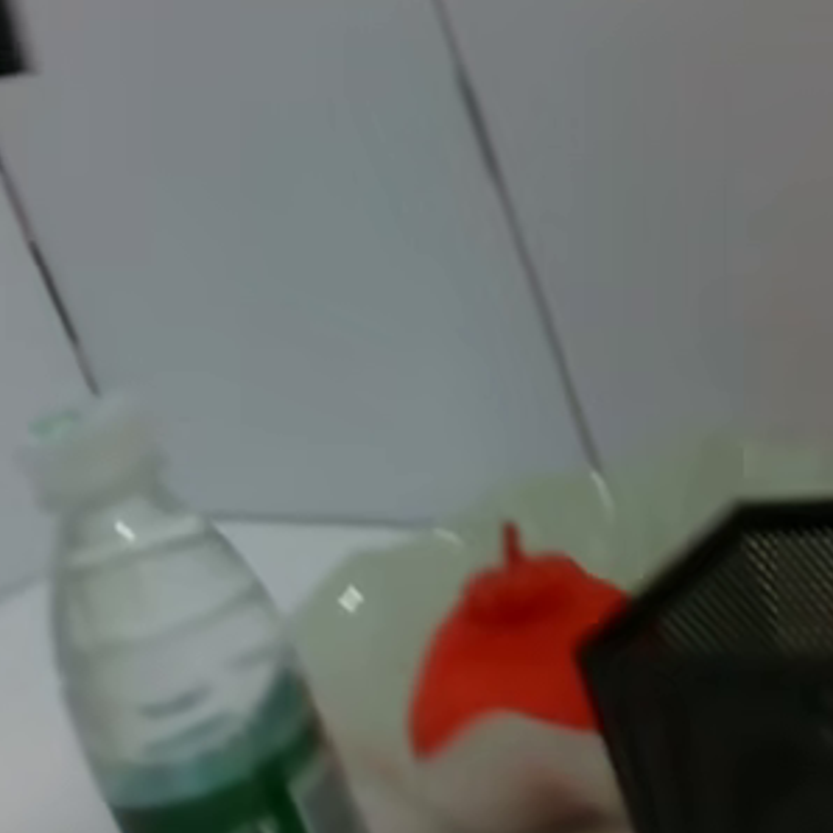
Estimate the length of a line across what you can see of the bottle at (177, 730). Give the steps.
Physical size: about 5.8 cm
Edges: (90, 766), (302, 680)
Size in the image = sqrt((302 - 90)^2 + (766 - 680)^2) = 229 px
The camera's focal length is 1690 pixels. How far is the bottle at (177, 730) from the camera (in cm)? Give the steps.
Distance from the camera = focal length * physical size / size in the image = 1690 * 5.8 / 229 = 42.8 cm
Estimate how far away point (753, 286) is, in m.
0.600
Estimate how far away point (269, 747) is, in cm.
42.6
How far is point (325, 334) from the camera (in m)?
0.809
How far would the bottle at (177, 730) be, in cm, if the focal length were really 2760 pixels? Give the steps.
Distance from the camera = focal length * physical size / size in the image = 2760 * 5.8 / 229 = 69.9 cm
